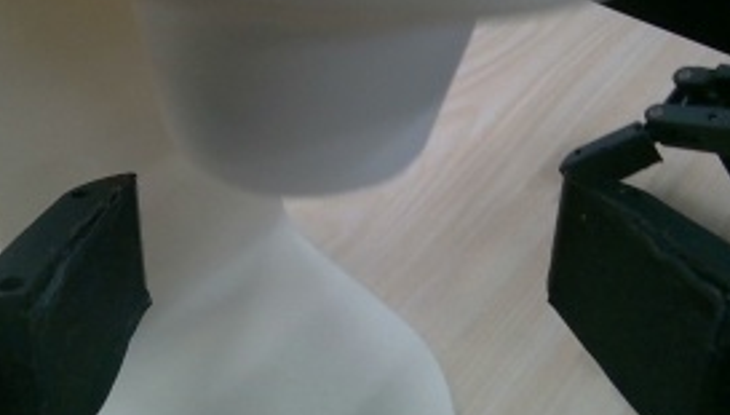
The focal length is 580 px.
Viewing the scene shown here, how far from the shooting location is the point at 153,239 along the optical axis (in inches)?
7.62

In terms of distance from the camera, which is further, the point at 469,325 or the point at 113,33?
the point at 469,325

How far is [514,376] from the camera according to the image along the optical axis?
8.86 inches

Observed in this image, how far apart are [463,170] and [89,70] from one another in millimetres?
202

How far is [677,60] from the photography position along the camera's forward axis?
401 mm

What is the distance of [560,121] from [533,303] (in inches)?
5.20

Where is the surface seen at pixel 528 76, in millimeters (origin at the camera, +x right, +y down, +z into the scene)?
(99, -82, 370)

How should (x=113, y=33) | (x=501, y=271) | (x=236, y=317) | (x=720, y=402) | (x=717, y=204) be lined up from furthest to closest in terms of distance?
(x=717, y=204) > (x=501, y=271) > (x=236, y=317) > (x=113, y=33) > (x=720, y=402)

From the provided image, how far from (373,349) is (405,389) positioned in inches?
0.70

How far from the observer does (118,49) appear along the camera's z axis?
137 mm

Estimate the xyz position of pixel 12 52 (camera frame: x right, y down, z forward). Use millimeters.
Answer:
(-78, -34, 117)

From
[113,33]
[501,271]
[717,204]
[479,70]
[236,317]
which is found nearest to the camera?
[113,33]

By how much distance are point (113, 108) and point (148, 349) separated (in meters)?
0.093

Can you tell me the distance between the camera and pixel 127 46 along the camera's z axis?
0.453 ft

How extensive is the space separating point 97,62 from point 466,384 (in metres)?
0.166

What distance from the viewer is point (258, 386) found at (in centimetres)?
19.7

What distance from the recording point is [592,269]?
3.63 inches

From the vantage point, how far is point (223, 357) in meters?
0.202

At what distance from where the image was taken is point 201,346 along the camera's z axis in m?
0.203

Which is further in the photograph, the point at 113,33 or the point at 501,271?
the point at 501,271

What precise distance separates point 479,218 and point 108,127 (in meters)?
0.180

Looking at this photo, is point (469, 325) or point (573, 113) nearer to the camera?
point (469, 325)

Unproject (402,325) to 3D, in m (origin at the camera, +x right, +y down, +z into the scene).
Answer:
(0.013, 0.043, 0.222)
